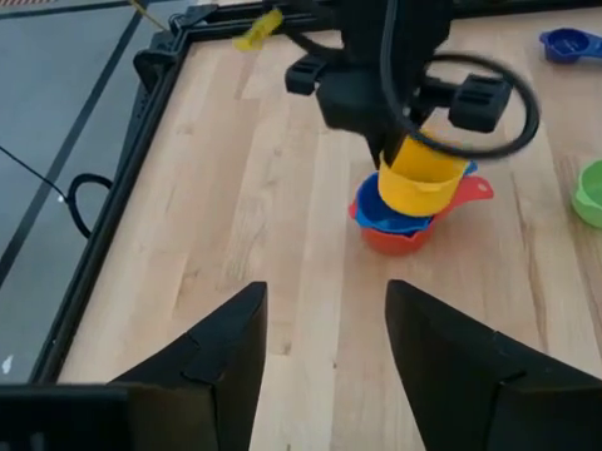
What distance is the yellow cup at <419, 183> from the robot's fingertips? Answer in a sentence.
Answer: Right now, the yellow cup at <419, 183> is 267 mm from the gripper tips.
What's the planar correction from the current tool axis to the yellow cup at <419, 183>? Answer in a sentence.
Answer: The alignment correction needed for the yellow cup at <419, 183> in the gripper's frame is 96 mm right and 27 mm down.
